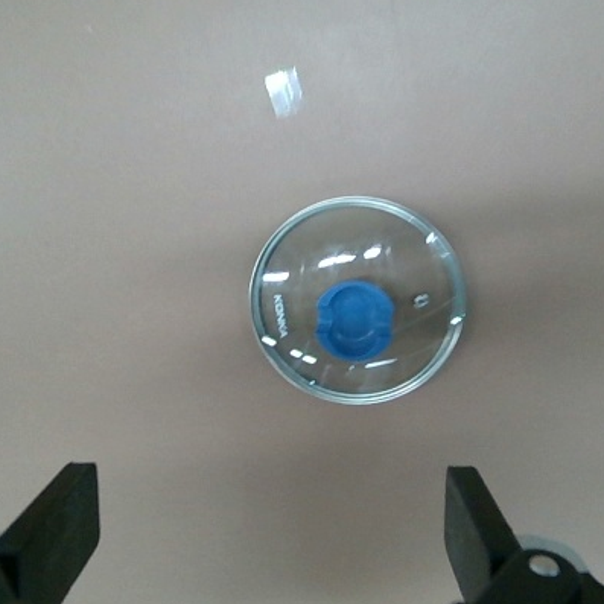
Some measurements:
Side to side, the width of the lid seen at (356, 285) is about 6.6 inches.
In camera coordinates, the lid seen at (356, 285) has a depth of 17.3 inches.
